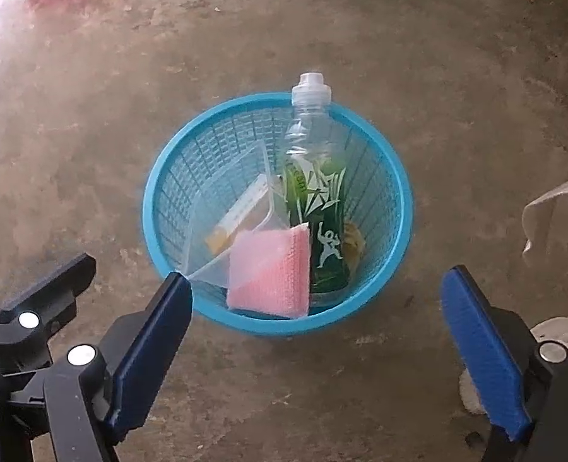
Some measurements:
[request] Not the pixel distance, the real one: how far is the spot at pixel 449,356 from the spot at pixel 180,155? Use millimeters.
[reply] Roughly 435mm.
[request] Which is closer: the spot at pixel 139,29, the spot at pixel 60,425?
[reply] The nearer one is the spot at pixel 60,425.
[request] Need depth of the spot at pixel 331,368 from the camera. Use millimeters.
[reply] It's about 492mm away.
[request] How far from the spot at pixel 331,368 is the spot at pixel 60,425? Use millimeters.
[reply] roughly 463mm
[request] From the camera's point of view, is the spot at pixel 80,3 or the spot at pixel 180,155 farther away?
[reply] The spot at pixel 80,3 is deeper.
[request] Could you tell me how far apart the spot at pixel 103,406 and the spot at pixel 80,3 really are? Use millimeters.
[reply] ~1151mm
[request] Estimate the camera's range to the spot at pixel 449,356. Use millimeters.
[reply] Somewhere near 492mm.
